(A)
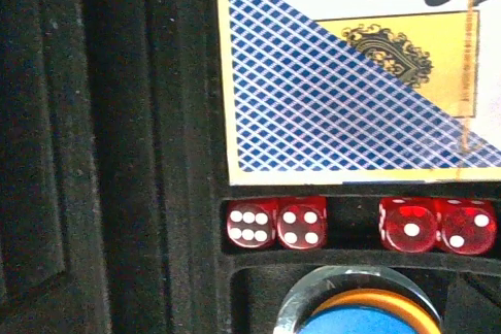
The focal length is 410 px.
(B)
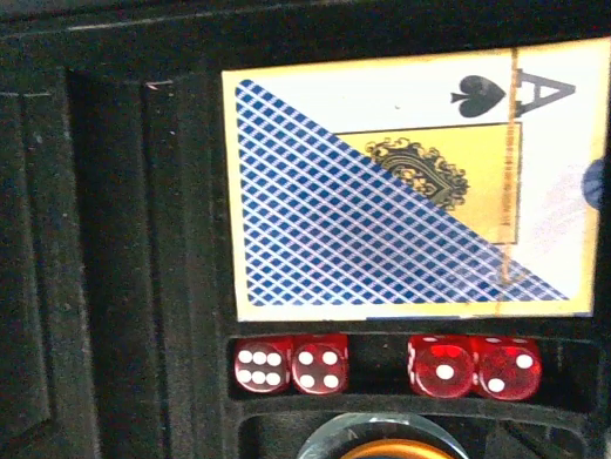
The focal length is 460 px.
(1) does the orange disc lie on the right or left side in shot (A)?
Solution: right
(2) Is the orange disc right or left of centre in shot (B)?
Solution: right
